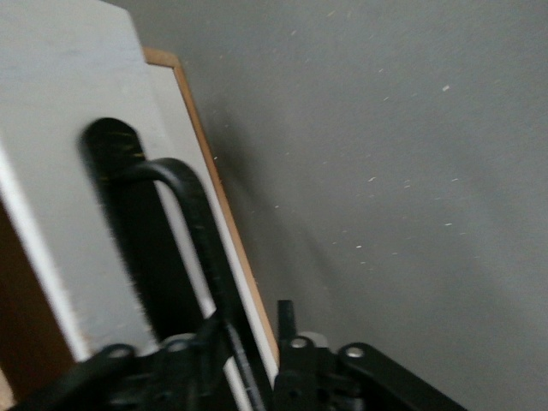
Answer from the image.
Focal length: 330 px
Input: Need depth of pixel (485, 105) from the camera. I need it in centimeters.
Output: Approximately 21.4 cm.
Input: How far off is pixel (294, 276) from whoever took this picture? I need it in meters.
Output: Approximately 0.303 m.
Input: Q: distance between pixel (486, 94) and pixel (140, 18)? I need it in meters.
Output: Approximately 0.279 m.
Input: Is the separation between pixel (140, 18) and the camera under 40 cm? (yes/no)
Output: Yes.
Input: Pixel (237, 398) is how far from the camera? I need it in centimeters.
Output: Approximately 16.6 cm.
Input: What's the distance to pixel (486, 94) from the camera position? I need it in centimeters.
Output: Approximately 21.2 cm.
